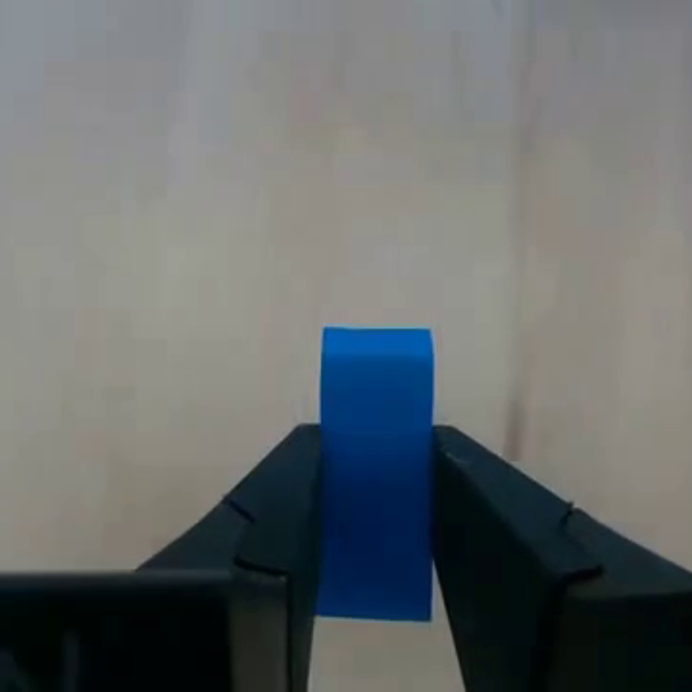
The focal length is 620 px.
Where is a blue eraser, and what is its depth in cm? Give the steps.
Pixel: (373, 358)
Edge pixels: (374, 617), (379, 329)
Span in pixels = √((379 - 374)² + (617 - 329)²) = 288 px
True span ≈ 4.7 cm
Depth = focal length · true span / span in pixels = 620 · 4.7 / 288 = 10.1 cm
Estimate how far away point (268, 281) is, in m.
0.16
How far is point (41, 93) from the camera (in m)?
0.18
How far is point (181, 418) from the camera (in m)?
0.15
